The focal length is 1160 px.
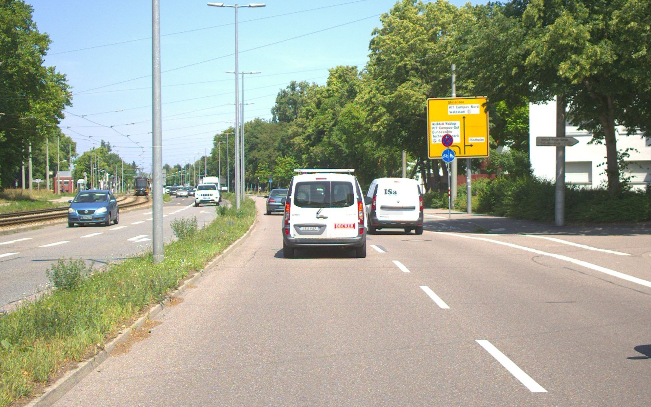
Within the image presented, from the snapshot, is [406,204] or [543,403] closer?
[543,403]

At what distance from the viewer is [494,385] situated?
8.92 metres

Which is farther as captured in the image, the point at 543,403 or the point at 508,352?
the point at 508,352

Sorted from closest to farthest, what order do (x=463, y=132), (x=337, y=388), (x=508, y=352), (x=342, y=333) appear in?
(x=337, y=388) < (x=508, y=352) < (x=342, y=333) < (x=463, y=132)

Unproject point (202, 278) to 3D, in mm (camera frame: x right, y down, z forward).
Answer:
(-1832, 1195, 17584)

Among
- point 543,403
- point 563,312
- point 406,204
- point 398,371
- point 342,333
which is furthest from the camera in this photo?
point 406,204

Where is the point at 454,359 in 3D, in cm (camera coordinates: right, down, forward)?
(116, 140, 1024)

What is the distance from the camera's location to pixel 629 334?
1206 cm

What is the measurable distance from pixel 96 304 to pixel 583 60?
26876 mm

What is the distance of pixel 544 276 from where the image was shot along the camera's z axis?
19369 millimetres

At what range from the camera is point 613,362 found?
10271 mm

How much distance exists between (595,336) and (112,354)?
5.08 metres

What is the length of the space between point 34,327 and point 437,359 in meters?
3.57

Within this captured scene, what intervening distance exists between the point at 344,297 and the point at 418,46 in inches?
2226

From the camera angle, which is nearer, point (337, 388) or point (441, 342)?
point (337, 388)

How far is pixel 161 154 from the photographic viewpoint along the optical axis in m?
19.5

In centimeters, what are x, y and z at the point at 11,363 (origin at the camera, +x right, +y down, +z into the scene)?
(-230, 120, 854)

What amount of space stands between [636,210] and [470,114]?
18760 mm

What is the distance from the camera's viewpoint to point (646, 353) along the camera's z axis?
35.7 feet

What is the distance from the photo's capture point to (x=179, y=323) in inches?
498

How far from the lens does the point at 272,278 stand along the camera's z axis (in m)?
18.5

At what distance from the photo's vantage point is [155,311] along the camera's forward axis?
509 inches

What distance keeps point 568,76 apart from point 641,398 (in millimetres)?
30171
